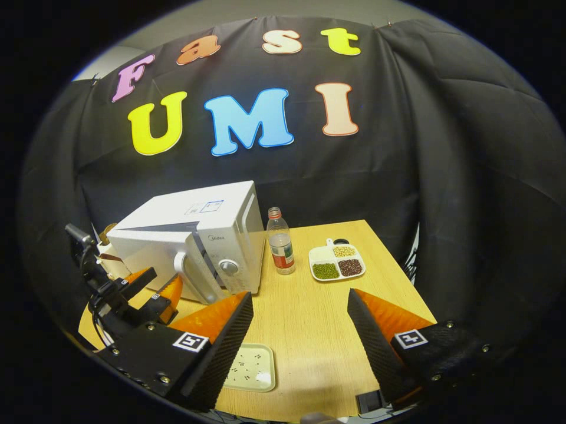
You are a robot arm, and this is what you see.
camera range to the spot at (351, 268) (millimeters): 483
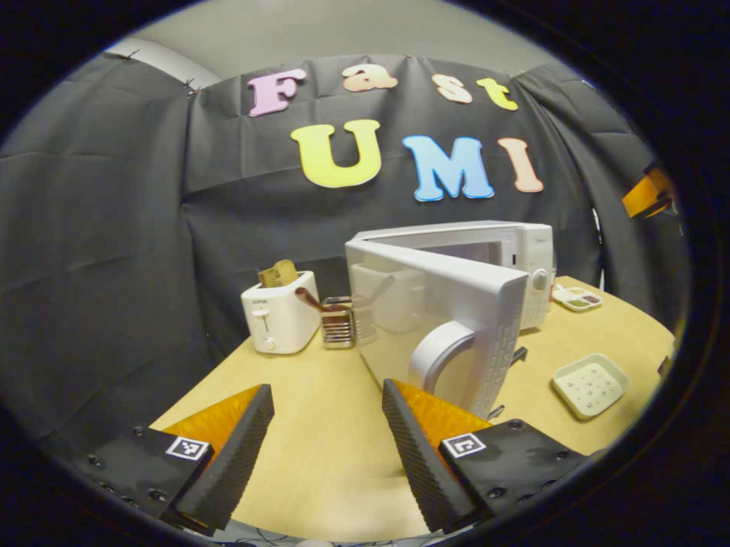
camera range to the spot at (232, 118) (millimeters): 743
